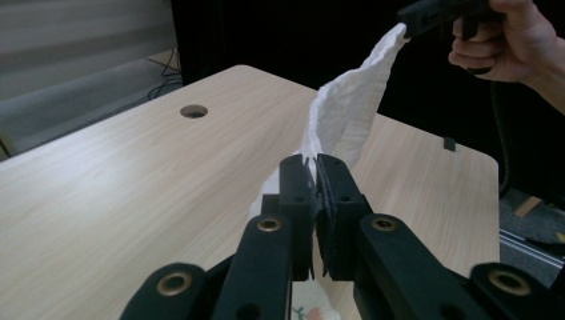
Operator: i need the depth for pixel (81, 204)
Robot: 0.35 m
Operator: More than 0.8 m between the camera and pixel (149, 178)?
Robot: nope
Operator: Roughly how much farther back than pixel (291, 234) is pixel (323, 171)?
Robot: 0.03 m
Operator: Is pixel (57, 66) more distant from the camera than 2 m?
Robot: nope
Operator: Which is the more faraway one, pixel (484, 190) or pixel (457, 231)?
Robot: pixel (484, 190)
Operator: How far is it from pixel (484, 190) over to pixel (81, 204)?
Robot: 0.58 m
